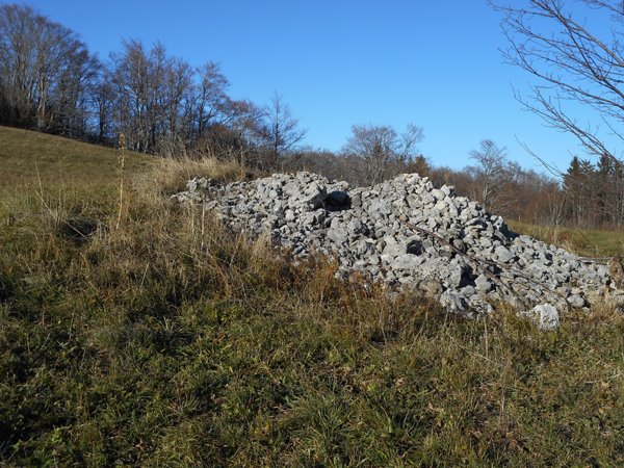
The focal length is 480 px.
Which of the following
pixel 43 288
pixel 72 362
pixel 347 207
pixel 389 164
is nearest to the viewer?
pixel 72 362

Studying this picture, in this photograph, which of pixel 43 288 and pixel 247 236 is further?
pixel 247 236

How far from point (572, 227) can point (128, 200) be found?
15.4 m

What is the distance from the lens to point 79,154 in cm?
2117

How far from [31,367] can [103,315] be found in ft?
2.17

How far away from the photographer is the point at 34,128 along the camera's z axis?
37.8 metres

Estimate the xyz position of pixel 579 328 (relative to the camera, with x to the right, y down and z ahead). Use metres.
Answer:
(2.37, 0.83, 4.21)

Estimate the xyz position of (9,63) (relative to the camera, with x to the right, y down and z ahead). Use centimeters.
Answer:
(-2827, -1591, 4459)

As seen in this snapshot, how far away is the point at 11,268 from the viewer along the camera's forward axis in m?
3.92

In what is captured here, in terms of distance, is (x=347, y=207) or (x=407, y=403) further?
(x=347, y=207)

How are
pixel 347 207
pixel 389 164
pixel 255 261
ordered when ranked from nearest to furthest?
pixel 255 261 → pixel 347 207 → pixel 389 164

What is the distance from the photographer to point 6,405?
8.44 ft

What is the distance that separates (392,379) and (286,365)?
714 millimetres

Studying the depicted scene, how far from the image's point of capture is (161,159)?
8.31 metres

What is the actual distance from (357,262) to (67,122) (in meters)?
47.1

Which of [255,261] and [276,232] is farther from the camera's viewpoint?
[276,232]

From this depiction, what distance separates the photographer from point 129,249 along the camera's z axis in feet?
14.5

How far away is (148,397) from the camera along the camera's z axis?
2820 mm

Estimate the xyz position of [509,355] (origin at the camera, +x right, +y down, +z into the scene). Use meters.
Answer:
(1.42, 0.88, 3.44)

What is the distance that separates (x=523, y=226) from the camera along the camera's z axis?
11070mm

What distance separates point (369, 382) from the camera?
3070 mm

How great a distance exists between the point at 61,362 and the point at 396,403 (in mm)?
2124

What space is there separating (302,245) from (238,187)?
7.98 ft
